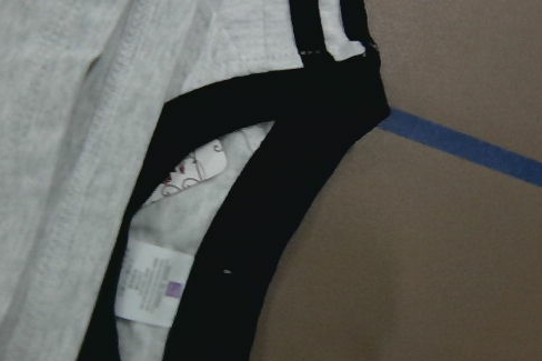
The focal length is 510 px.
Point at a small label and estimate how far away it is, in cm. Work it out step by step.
Pixel: (153, 273)
Edge pixels: (141, 322), (161, 248)
Size in the image = sqrt((161 - 141)**2 + (322 - 248)**2) = 77 px
Real size ~ 2.5 cm
Depth = focal length * real size / size in the image = 510 * 2.5 / 77 = 16.6 cm
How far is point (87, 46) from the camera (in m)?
0.178
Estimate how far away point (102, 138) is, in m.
0.175
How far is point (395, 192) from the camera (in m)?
0.199
